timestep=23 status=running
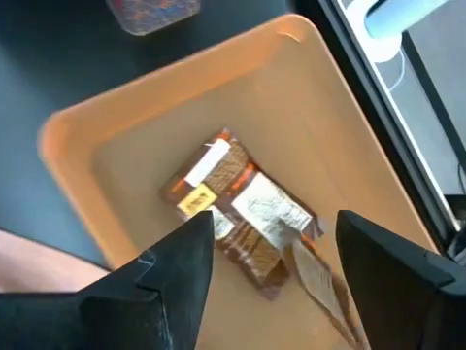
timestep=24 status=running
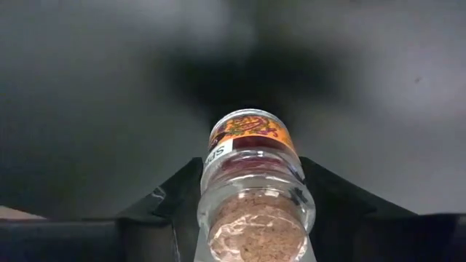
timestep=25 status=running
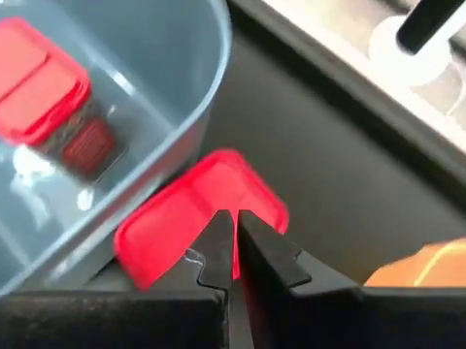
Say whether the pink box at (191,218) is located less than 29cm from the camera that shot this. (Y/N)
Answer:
Y
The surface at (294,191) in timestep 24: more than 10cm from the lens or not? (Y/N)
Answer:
N
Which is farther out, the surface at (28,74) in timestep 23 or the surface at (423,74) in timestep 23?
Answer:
Out of the surface at (28,74) in timestep 23 and the surface at (423,74) in timestep 23, the one further from the camera is the surface at (423,74) in timestep 23.
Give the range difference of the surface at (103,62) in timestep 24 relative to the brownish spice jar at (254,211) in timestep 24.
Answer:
From the viewpoint, the surface at (103,62) in timestep 24 is farther than the brownish spice jar at (254,211) in timestep 24 by approximately 5.5cm.
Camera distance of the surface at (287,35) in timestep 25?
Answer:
The surface at (287,35) in timestep 25 is at a depth of 24.0cm.
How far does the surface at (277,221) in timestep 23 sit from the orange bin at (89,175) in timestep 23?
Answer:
The vector from the orange bin at (89,175) in timestep 23 to the surface at (277,221) in timestep 23 has a length of 14.4cm.
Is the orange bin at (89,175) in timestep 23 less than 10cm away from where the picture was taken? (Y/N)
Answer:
N
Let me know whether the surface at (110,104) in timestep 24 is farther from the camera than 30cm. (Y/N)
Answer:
N
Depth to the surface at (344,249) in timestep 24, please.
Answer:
The camera is separated from the surface at (344,249) in timestep 24 by 6.7cm.
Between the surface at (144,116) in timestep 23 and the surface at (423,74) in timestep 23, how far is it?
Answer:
The straight-line distance between the surface at (423,74) in timestep 23 and the surface at (144,116) in timestep 23 is 165.1cm.
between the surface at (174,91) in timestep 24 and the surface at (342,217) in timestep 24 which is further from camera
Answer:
As for the surface at (174,91) in timestep 24 and the surface at (342,217) in timestep 24, the farther away is the surface at (174,91) in timestep 24.
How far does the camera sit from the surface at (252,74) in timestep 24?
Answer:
The range from the camera to the surface at (252,74) in timestep 24 is 11.7cm.
